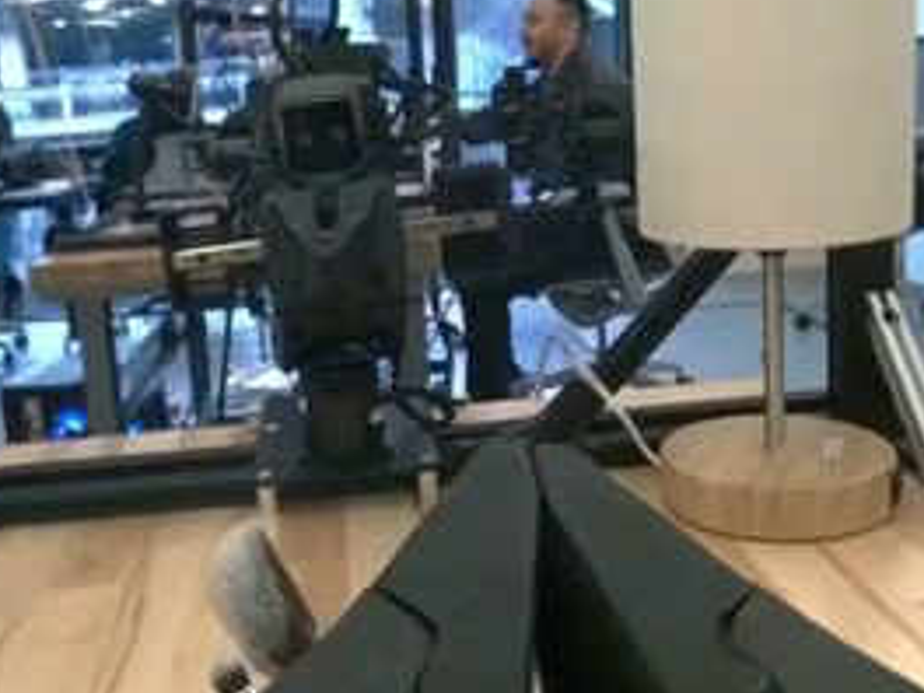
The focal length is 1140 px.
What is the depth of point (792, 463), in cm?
68.8
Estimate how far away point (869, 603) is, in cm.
57.8
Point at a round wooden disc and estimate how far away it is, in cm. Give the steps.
Pixel: (810, 488)
Edge pixels: (659, 479), (894, 479)
Size in pixels = 894 − 659 = 235 px
Actual size ≈ 13.7 cm
Distance = focal length × actual size ÷ size in pixels = 1140 × 13.7 ÷ 235 = 66.5 cm
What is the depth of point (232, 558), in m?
0.35
